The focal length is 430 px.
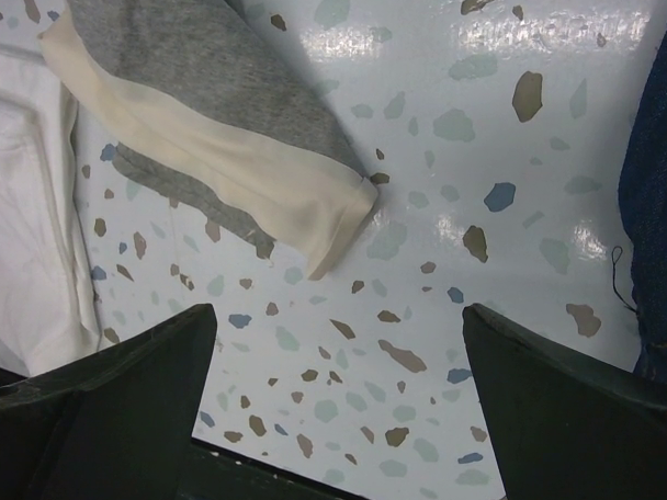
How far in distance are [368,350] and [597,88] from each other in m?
0.18

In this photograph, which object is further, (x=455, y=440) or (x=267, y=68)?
(x=455, y=440)

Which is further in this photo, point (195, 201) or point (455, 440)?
point (195, 201)

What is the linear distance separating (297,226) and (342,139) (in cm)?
5.2

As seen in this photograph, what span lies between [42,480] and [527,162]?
20.0 centimetres

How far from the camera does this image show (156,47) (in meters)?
0.21

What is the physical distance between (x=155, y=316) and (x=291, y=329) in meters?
0.12

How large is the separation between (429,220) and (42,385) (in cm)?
18.2

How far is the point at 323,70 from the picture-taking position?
0.22 metres

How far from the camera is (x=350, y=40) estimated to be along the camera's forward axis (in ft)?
0.69

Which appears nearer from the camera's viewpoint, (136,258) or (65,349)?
(136,258)

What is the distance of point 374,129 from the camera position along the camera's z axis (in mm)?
219

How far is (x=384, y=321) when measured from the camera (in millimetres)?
251

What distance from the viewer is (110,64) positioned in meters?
0.22

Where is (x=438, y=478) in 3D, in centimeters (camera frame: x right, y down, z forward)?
(6.7, 14.6, 27.0)

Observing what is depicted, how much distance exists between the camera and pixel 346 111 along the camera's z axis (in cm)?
22.2

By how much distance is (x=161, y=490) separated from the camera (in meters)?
0.10

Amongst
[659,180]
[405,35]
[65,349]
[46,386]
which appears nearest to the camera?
[46,386]

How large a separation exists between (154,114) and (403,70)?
0.430 feet

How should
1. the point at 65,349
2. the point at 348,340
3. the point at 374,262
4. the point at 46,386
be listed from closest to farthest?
the point at 46,386
the point at 374,262
the point at 348,340
the point at 65,349

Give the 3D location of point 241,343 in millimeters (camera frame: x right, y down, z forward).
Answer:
(-65, 66, 304)

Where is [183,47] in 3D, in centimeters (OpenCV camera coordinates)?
(-7.1, -9.6, 20.5)

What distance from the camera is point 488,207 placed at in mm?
208
